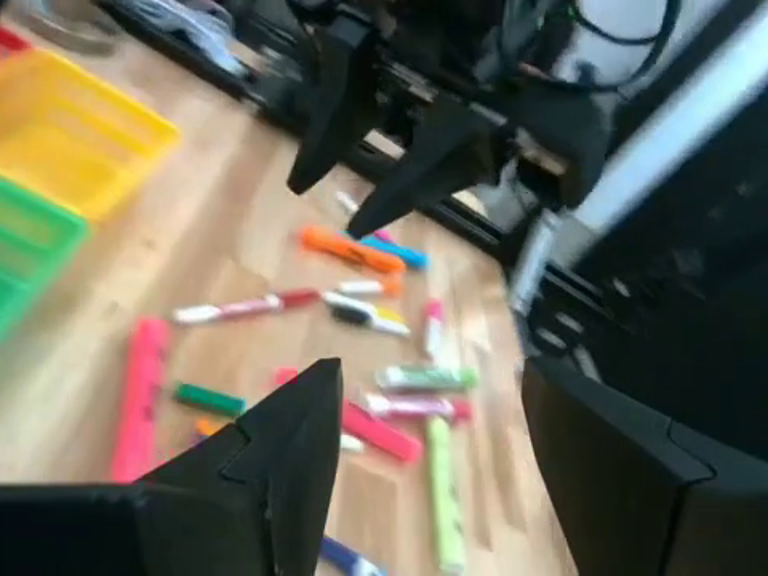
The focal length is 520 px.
in the photo, does the yellow-green marker seen at x=439, y=432 have to go down or up to get to the red marker seen at x=293, y=298?
Up.

If the goal is to move the gripper away from the yellow-green marker seen at x=439, y=432, is the correct sideways direction left or right?
Left.

Would going 20 cm forward take the gripper's fingertips beyond the red marker seen at x=293, y=298?
No.

In terms of the image's left and right, which way does the red marker seen at x=293, y=298 go to reach the yellow-green marker seen at x=439, y=432?
Right.

Moving forward 10 cm, would the gripper's fingertips go farther than the yellow-green marker seen at x=439, y=432?
No.

